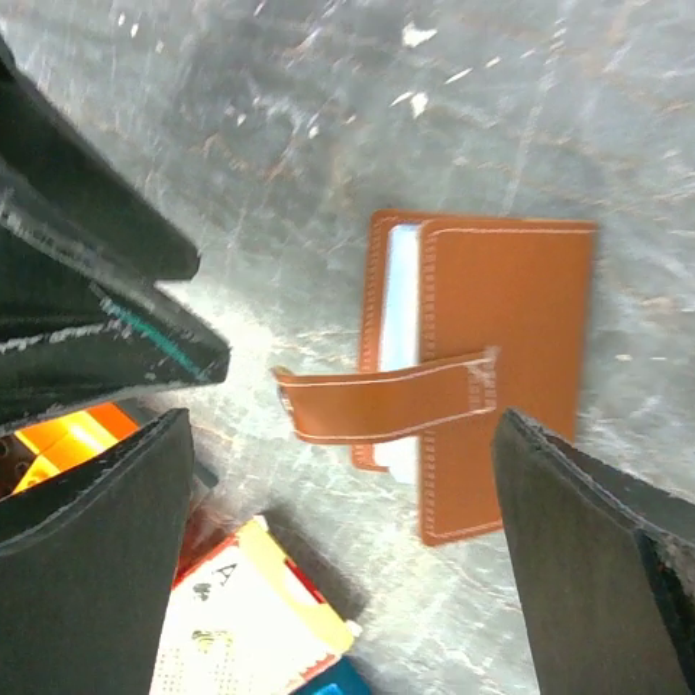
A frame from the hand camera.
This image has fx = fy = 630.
How far ahead of the fingertips, in the direction they point, is the card holder near (477,281)? -> ~59 mm
Find the left/right offset of the card holder near (477,281) relative to the tips of the gripper. -> Right by 42 mm
